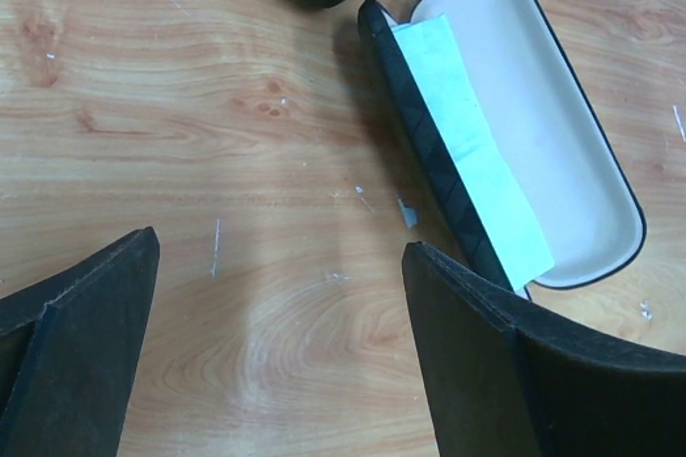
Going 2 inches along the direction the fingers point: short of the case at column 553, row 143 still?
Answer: Yes
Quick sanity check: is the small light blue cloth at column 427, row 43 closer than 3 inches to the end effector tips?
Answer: No
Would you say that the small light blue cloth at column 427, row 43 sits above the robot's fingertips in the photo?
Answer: Yes
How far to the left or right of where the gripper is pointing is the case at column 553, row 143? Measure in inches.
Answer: 5.2 inches to the right
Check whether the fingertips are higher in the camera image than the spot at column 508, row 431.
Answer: Yes
